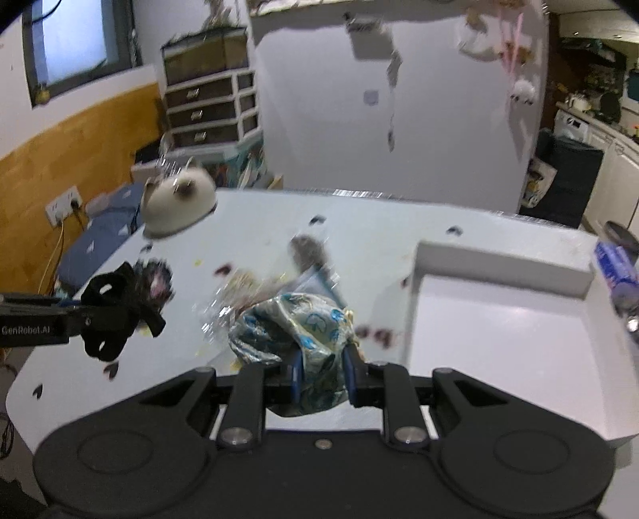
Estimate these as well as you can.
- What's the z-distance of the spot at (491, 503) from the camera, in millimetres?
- In this image, the depth of the spot at (491, 503) is roughly 33 mm.
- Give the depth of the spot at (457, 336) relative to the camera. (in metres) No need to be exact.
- The distance from the camera to the spot at (457, 336) is 0.34 m.
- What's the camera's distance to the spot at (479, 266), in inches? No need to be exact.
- The depth of the spot at (479, 266) is 16 in.
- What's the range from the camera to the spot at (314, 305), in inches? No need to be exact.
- The spot at (314, 305) is at a depth of 6 in.
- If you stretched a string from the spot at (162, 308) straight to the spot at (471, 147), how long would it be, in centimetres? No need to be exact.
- Straight-line distance, the spot at (162, 308) to the spot at (471, 147): 117 cm.
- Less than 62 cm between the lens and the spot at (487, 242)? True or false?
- true
